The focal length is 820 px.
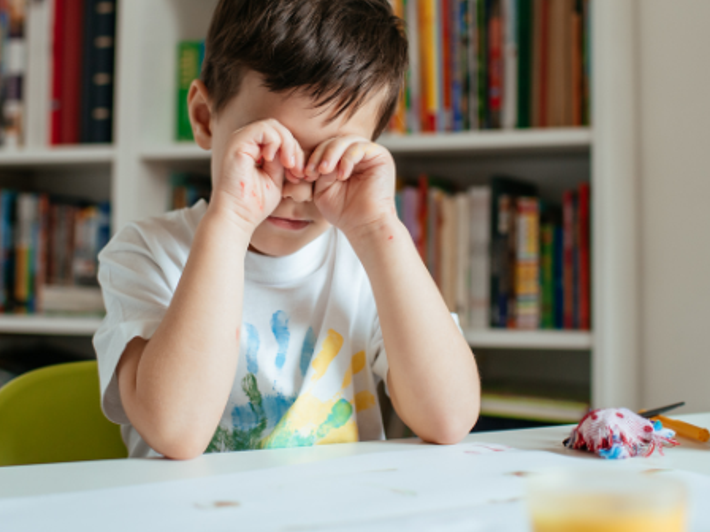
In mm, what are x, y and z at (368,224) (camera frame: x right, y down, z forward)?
(14, -45, 867)

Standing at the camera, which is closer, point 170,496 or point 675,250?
point 170,496

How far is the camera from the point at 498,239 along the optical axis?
61.6 inches

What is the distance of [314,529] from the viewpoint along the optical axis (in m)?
0.45

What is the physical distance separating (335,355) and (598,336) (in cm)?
68

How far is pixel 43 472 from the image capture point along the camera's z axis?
609 mm

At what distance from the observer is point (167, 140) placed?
70.9 inches

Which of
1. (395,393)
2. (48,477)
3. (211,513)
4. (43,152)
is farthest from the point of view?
(43,152)

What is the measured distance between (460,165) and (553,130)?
0.34m

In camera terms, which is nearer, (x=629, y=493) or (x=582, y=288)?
(x=629, y=493)

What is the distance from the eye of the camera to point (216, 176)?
0.85 meters

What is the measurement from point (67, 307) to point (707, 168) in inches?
54.0

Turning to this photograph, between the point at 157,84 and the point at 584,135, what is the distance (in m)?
0.91

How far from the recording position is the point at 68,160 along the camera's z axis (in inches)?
71.6

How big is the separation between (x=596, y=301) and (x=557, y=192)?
0.37 m

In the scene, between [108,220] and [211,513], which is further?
[108,220]

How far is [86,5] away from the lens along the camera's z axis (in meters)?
1.81

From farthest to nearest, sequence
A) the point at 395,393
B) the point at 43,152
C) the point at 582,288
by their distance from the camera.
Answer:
the point at 43,152 > the point at 582,288 > the point at 395,393

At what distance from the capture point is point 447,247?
1591 millimetres

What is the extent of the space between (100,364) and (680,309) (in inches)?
44.6

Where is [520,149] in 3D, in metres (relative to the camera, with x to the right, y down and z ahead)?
(0.33, -0.23, 1.62)

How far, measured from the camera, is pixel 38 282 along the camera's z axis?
1.90 m

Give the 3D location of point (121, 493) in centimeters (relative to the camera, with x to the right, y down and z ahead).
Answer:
(-15, 15, 54)
